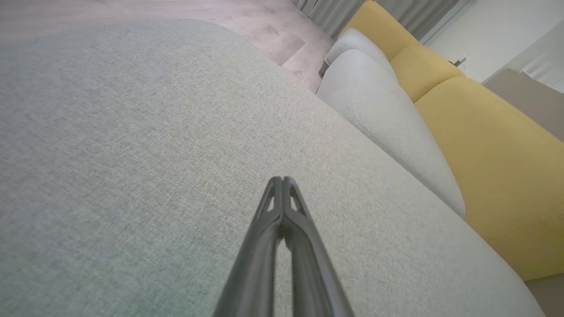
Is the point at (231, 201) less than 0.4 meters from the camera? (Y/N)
Y.
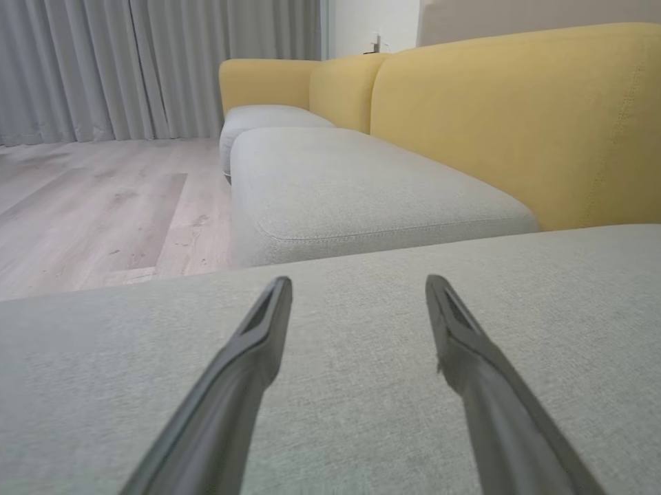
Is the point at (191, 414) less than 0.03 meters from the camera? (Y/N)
N.
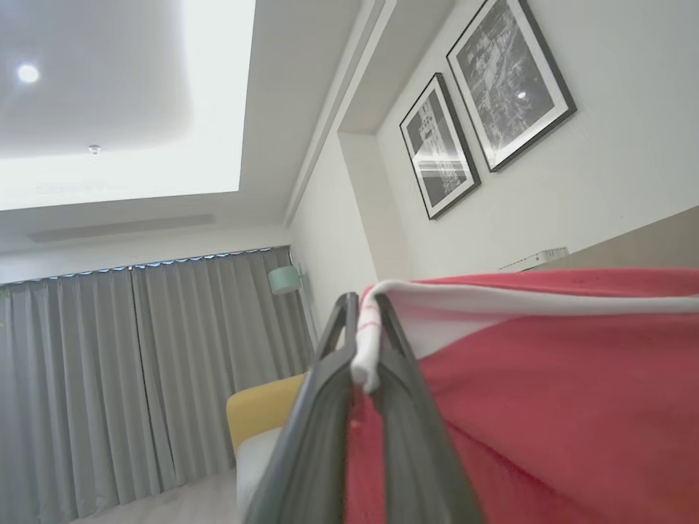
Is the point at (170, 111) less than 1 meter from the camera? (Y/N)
N.
